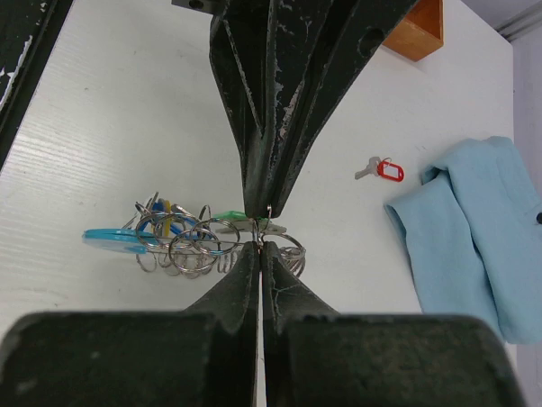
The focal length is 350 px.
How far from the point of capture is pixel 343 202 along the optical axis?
416mm

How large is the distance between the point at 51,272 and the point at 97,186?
0.075 metres

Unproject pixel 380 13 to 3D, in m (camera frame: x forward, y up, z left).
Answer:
(0.105, 0.057, -0.033)

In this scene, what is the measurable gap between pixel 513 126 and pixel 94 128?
2.314 ft

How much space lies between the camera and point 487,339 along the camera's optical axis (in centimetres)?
3.3

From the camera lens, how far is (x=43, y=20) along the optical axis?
11.33 inches

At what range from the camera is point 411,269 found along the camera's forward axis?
0.452m

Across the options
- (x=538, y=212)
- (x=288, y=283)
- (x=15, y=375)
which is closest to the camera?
(x=15, y=375)

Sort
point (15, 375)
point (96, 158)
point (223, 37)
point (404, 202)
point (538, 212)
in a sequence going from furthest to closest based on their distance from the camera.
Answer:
point (538, 212)
point (404, 202)
point (96, 158)
point (223, 37)
point (15, 375)

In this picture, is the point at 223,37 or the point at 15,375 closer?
the point at 15,375

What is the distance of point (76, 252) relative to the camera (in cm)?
27.2

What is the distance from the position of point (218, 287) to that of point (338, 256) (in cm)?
32.0

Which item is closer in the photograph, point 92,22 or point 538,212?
point 92,22

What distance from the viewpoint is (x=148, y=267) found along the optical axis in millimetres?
296

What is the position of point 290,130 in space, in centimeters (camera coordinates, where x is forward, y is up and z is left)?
(12.6, 2.6, -0.7)

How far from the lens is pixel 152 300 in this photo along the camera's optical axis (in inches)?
11.55

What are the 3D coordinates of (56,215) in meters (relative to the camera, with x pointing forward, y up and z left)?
(0.269, -0.009, 0.167)

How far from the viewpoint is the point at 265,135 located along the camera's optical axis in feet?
0.421

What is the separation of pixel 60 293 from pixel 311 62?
0.830 ft

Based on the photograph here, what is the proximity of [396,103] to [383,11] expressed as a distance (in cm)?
42.4

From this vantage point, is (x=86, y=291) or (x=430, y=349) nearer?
(x=430, y=349)

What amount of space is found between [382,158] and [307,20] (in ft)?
1.258

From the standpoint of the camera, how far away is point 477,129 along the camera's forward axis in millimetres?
589
